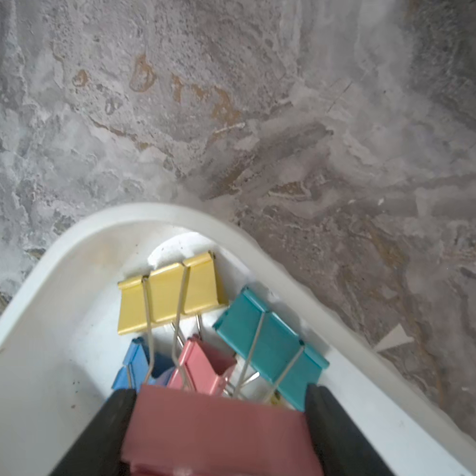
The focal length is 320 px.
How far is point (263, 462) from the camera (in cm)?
6.9
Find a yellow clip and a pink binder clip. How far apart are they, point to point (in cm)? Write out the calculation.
Yellow clip: at (204, 299), depth: about 14.7 cm
Pink binder clip: at (207, 364), depth: about 15.7 cm
Gap across the image: about 3.2 cm
Depth gap = 15.7 - 14.7 = 1.0 cm
Straight-line distance = sqrt(gap across the image^2 + depth gap^2) = sqrt(3.2^2 + 1.0^2) = 3.4 cm
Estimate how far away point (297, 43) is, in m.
0.142
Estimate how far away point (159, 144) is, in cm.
15.9
